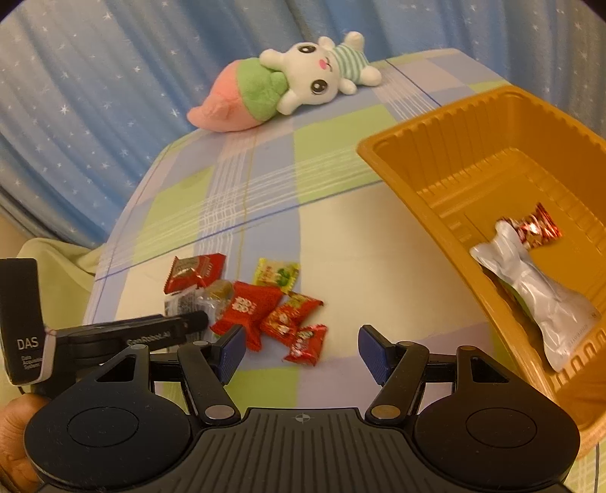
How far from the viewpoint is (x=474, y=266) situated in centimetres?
13.1

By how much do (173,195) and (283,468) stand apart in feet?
1.65

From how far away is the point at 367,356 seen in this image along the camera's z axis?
11.2 cm

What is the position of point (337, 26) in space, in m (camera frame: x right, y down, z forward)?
(0.087, -0.565, 0.503)

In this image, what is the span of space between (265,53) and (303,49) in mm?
66

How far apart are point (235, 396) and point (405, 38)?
744mm

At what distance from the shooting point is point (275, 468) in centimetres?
4.1

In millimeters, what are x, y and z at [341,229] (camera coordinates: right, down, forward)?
(38, -31, 268)

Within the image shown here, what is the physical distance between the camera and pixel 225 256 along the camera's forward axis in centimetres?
31.0

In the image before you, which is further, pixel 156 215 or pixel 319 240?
pixel 156 215

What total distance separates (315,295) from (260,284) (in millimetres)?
55

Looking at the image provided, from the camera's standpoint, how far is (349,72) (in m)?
0.40

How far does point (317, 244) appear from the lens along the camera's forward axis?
10.64 inches

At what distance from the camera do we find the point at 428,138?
22.3cm

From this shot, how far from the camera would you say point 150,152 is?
2.495 ft

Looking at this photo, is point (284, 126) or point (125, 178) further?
point (125, 178)

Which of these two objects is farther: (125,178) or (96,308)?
(125,178)

